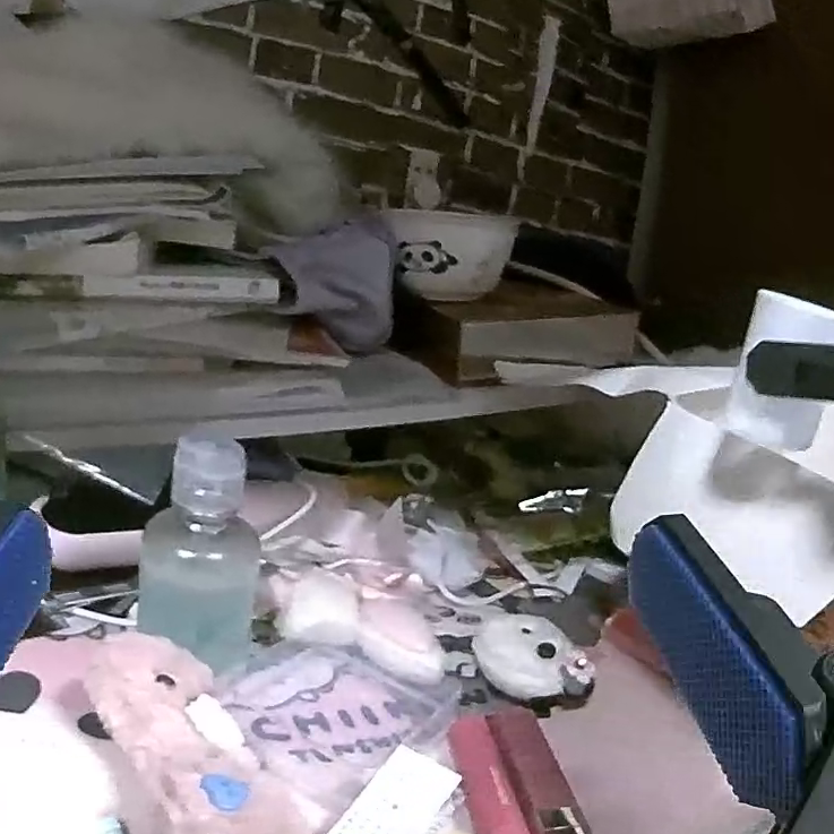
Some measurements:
Which way should I slide the picture under the crop box to centre the pink plush bear, right or left?
Answer: Right.
Suppose the image were accidentally flipped left-to-right. On which side of centre would the pink plush bear then be, left or right?
Answer: Right.
